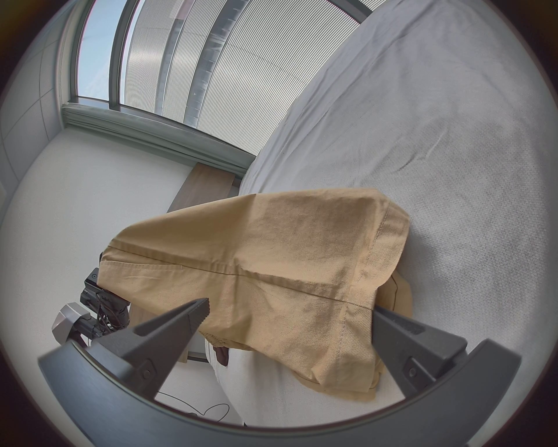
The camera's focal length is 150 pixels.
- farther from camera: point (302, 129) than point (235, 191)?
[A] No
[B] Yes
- A
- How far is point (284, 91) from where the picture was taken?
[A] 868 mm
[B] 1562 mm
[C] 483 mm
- A
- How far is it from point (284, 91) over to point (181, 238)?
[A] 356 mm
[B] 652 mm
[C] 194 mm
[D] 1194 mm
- D
